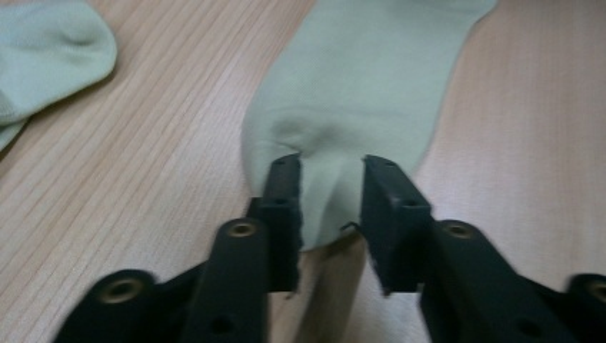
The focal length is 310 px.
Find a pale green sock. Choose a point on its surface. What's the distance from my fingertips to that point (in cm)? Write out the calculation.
Where the fingertips would meet: pixel (329, 192), depth ≈ 11.4 cm
Pale green sock: pixel (346, 103), depth ≈ 13.1 cm
Ahead = object depth - fingertip depth = 13.1 - 11.4 = 1.7 cm
Right of the fingertips ≈ 0.9 cm
Down from the fingertips ≈ -3.6 cm
Total distance = √(ahead² + right² + down²) = √(1.7² + 0.9² + (-3.6)²) = 4.1 cm
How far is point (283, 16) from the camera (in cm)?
16.3
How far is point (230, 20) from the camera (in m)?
0.16
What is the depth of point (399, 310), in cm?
10.1
